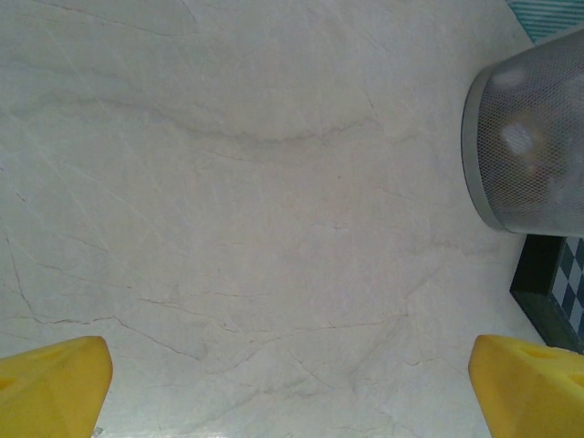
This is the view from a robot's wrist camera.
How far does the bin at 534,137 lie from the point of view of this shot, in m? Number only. 0.341
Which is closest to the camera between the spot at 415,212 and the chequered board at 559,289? spot at 415,212
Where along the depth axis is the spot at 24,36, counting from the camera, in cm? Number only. 17.0
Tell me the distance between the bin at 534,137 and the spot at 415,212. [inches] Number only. 5.2
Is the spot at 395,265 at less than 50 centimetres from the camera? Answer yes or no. yes
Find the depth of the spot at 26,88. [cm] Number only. 17.1
